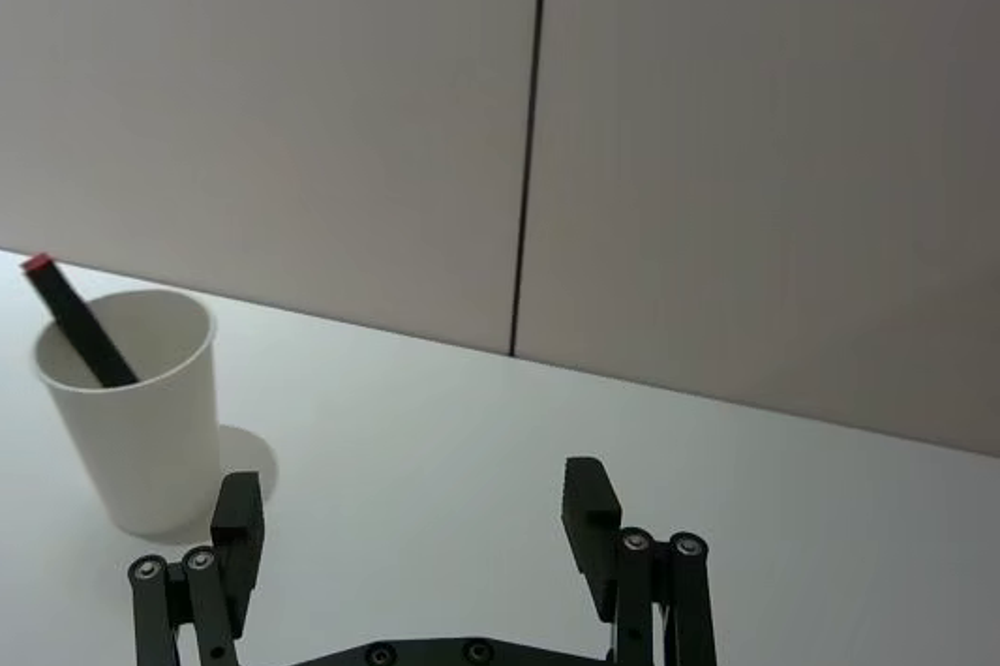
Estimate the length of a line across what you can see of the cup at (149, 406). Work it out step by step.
Actual size ~ 7.2 cm
Edge pixels: (75, 444), (213, 375)
Apparent size = sqrt((213 - 75)**2 + (444 - 375)**2) = 154 px
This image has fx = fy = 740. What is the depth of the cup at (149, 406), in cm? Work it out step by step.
Depth = focal length * actual size / apparent size = 740 * 7.2 / 154 = 34.6 cm
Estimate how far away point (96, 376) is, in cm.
37.1
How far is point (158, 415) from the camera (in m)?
0.342
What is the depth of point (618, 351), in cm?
49.5
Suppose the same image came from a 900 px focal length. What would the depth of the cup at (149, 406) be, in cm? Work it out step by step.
Depth = focal length * actual size / apparent size = 900 * 7.2 / 154 = 42.1 cm
